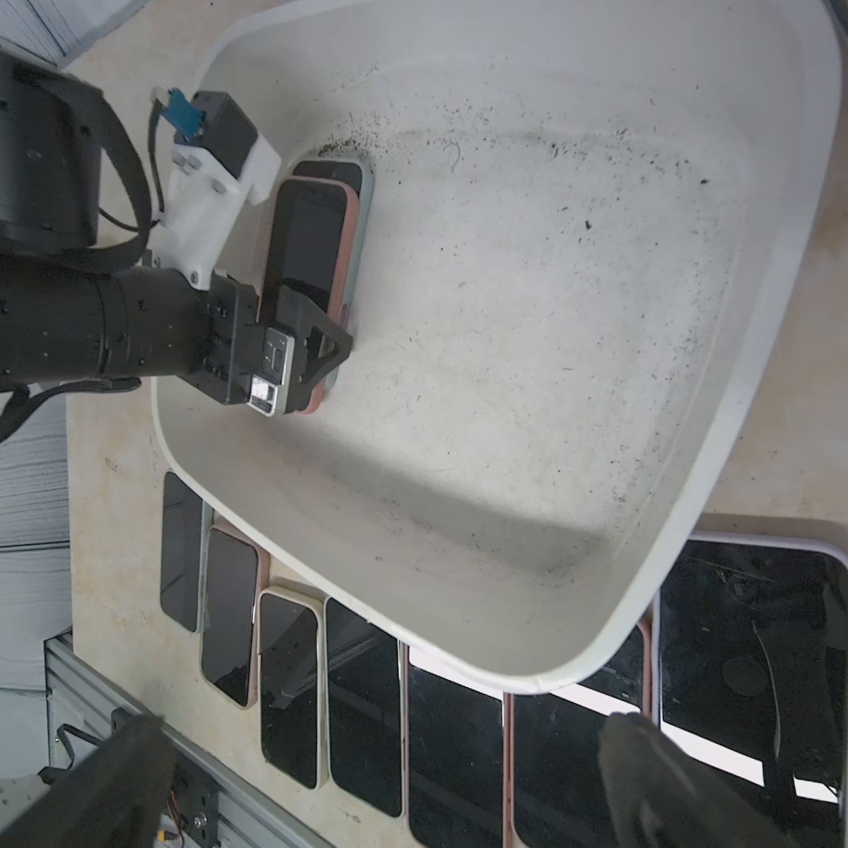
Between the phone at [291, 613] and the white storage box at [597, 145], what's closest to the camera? The white storage box
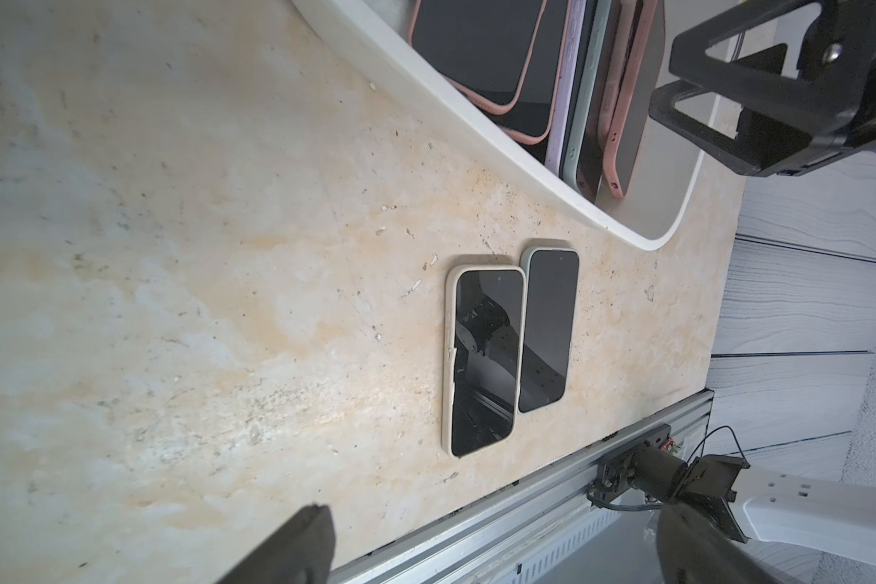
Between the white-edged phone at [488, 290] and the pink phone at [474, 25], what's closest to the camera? The pink phone
